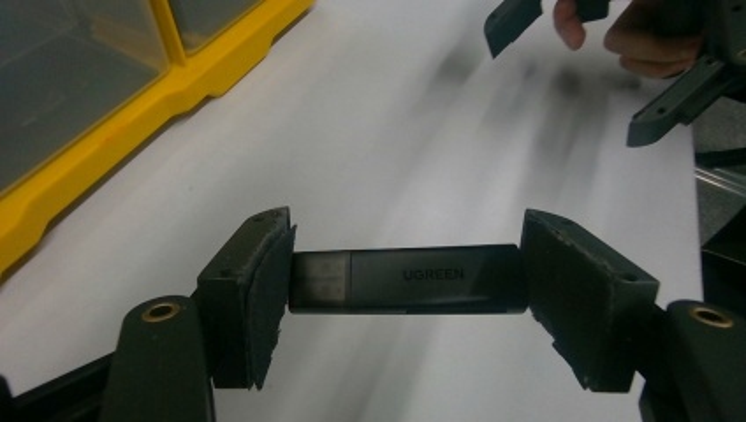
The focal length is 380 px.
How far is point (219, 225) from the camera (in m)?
0.184
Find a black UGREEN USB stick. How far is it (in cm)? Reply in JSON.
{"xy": [409, 280], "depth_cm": 8.5}
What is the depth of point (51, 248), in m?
0.167
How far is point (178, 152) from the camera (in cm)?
20.4
